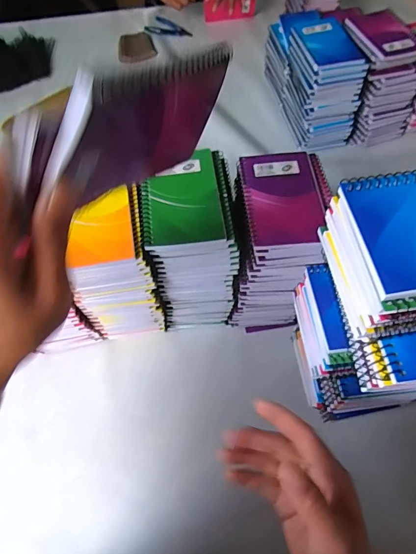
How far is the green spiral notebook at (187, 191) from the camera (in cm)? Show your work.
Opposite edges: (196, 150), (209, 241)
Real size parallel to the image plane ≈ 9.8 cm
Size in pixels = √((209 - 196)² + (241 - 150)²) = 92 px
Focal length ≈ 380 px
Depth = focal length × real size / size in pixels = 380 × 9.8 / 92 = 40.5 cm
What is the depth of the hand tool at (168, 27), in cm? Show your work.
Opposite edges: (144, 26), (192, 36)
Real size parallel to the image plane ≈ 12.6 cm
Size in pixels = √((192 - 144)² + (36 - 26)²) = 49 px
Depth = focal length × real size / size in pixels = 380 × 12.6 / 49 = 97.7 cm
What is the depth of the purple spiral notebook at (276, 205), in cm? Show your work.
Opposite edges: (280, 153), (280, 246)
Real size parallel to the image plane ≈ 10.2 cm
Size in pixels = 246 - 153 = 93 px
Depth = focal length × real size / size in pixels = 380 × 10.2 / 93 = 41.7 cm
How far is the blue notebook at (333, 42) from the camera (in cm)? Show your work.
Opposite edges: (291, 28), (368, 67)
Real size parallel to the image plane ≈ 14.4 cm
Size in pixels = √((368 - 291)² + (67 - 28)²) = 86 px
Depth = focal length × real size / size in pixels = 380 × 14.4 / 86 = 63.6 cm
